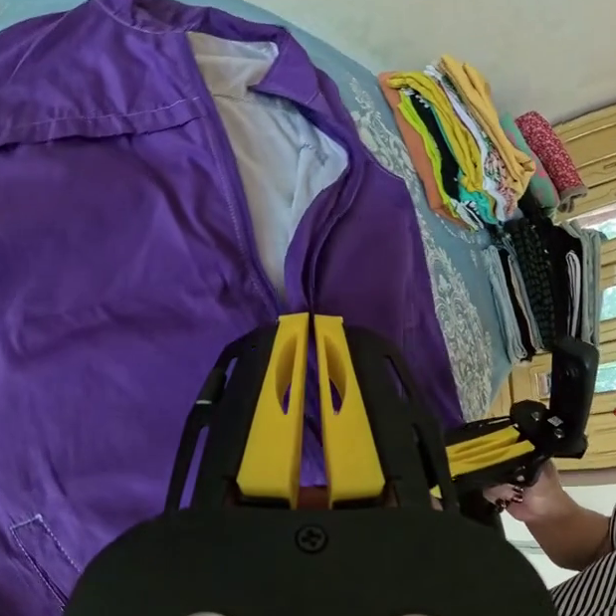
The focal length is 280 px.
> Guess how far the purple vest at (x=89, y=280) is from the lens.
~16.9cm.
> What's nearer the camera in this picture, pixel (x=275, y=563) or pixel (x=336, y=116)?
Pixel (x=275, y=563).
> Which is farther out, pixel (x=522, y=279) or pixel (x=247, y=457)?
Pixel (x=522, y=279).
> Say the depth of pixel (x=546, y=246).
~79.5cm.
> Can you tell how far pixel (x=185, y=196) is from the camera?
~22.6cm.
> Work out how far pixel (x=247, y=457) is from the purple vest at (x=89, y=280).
~18.9cm.
